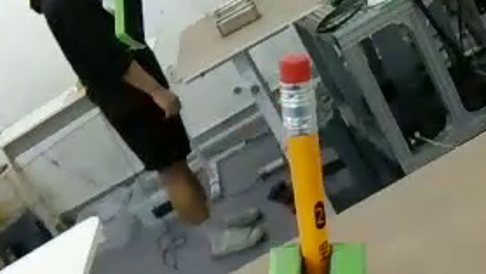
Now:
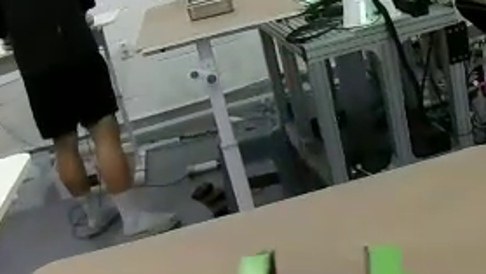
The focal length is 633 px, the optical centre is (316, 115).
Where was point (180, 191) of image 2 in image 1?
[256, 195]
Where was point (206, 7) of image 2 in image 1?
[234, 20]
